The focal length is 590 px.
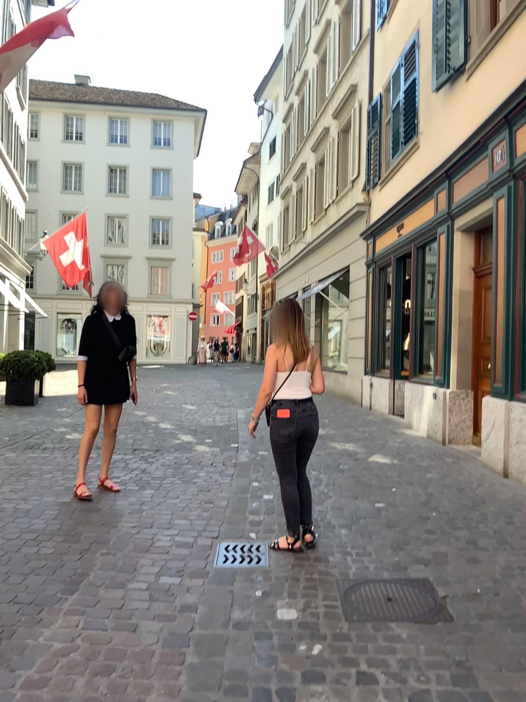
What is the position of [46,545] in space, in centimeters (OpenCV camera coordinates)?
(-131, 118, 352)

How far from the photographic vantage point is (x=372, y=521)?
13.6 ft

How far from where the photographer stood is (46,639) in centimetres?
247

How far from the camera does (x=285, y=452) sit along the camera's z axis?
3.64 m

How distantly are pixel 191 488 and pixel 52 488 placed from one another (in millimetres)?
1116

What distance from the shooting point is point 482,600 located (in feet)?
9.67

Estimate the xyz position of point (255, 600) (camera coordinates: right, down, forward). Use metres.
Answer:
(-0.05, 1.25, 2.92)

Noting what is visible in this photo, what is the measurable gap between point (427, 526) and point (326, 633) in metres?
1.66

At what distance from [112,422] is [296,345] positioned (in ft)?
6.58

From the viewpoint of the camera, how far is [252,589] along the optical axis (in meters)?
3.05

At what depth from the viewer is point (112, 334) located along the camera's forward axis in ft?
15.6

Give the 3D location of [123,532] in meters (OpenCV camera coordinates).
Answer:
(-0.92, 1.19, 3.82)

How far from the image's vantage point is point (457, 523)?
4082mm

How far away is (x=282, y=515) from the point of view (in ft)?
13.5

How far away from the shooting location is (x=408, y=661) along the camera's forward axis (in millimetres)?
2389

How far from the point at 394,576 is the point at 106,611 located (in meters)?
1.55

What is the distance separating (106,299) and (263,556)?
2481 mm
